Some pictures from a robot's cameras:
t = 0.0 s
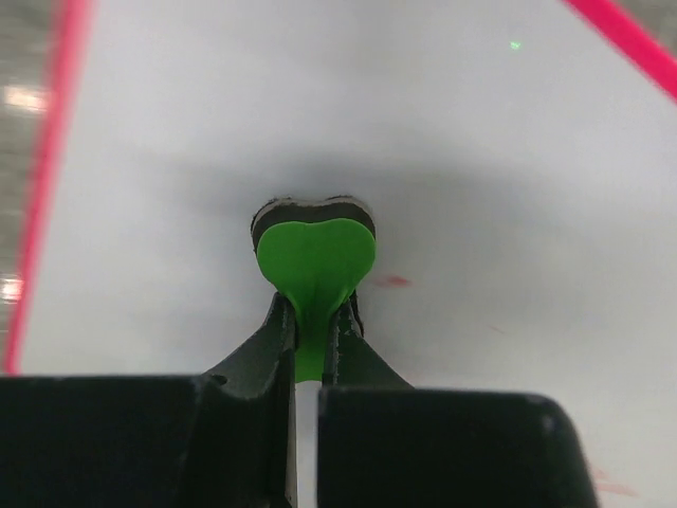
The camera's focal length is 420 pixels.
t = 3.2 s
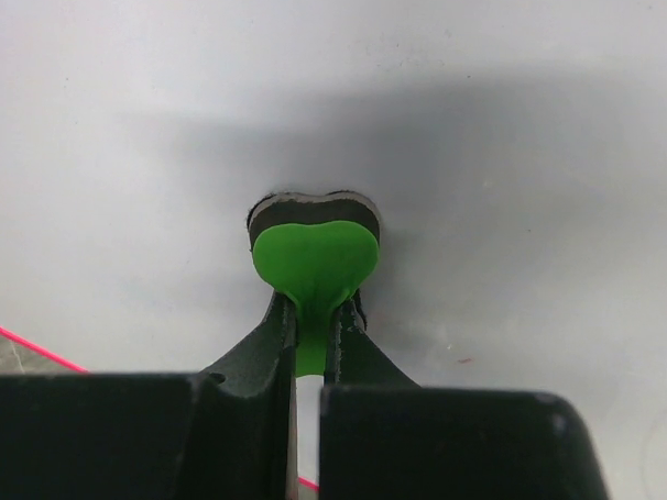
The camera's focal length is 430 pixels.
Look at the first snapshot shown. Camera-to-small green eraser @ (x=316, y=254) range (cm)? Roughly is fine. ~12cm
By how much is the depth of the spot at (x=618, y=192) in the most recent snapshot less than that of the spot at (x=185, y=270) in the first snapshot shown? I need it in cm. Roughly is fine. 8cm
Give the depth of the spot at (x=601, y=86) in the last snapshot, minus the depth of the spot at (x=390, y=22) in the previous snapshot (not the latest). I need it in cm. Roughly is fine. -3cm
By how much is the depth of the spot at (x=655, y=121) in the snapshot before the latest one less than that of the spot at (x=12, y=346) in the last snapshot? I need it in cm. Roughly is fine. 10cm
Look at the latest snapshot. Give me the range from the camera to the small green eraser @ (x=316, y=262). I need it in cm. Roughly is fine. ~12cm
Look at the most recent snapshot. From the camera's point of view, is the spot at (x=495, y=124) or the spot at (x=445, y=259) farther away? the spot at (x=445, y=259)
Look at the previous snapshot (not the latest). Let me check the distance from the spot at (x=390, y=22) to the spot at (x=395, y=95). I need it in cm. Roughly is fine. ~2cm
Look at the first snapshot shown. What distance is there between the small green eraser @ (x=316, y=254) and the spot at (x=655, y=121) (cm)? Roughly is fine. ~12cm
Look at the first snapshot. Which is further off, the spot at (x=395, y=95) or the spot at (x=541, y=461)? the spot at (x=395, y=95)
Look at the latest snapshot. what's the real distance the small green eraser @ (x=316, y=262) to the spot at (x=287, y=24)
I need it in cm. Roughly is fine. ~6cm
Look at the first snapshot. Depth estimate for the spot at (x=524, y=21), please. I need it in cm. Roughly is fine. ~13cm
